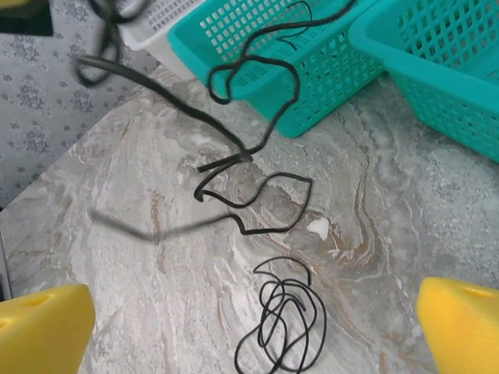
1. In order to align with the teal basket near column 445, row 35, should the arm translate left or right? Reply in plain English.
Measured against the claw, the teal basket near column 445, row 35 lies right.
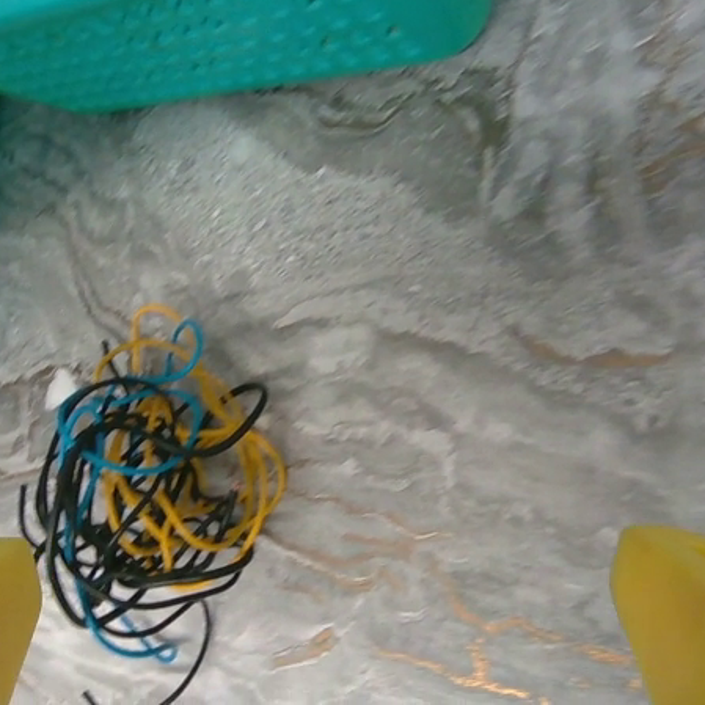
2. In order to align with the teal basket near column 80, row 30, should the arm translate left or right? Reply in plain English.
Measured against the claw, the teal basket near column 80, row 30 lies left.
